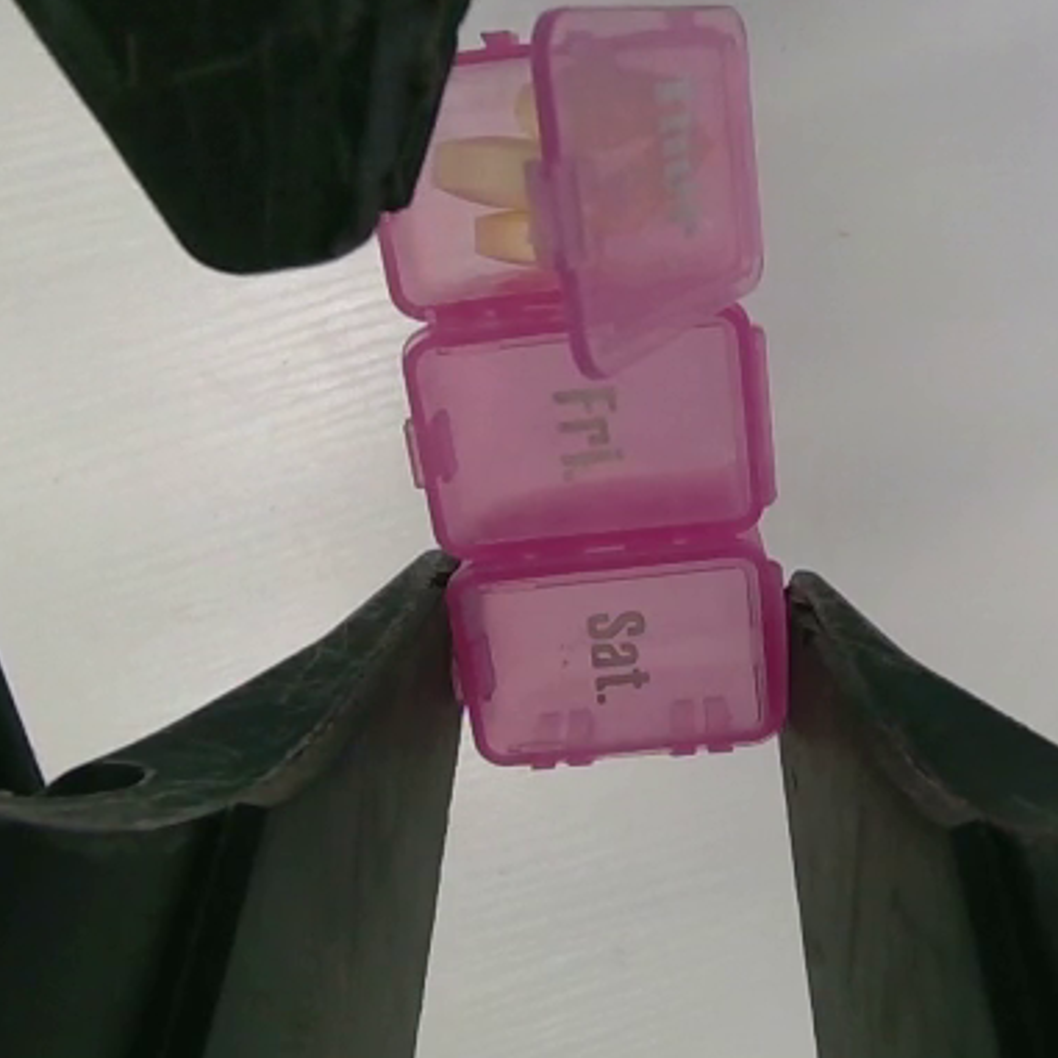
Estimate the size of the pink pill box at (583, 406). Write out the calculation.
Actual span ≈ 8.4 cm
Endpoints: (553, 13), (611, 755)
Span in the image = √((611 − 553)² + (755 − 13)²) = 744 px
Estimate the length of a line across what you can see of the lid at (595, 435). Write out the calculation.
Actual span ≈ 3.8 cm
Endpoints: (412, 449), (767, 423)
Span in the image = √((767 − 412)² + (449 − 423)²) = 356 px
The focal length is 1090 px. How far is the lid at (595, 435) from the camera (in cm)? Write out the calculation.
Distance from the camera = focal length × actual span ÷ span in the image = 1090 × 3.8 ÷ 356 = 11.6 cm
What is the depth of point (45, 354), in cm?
28.4
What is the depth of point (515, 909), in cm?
32.6
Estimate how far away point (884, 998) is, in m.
0.079
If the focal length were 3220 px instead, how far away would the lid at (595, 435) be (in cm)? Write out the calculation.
Distance from the camera = focal length × actual span ÷ span in the image = 3220 × 3.8 ÷ 356 = 34.4 cm
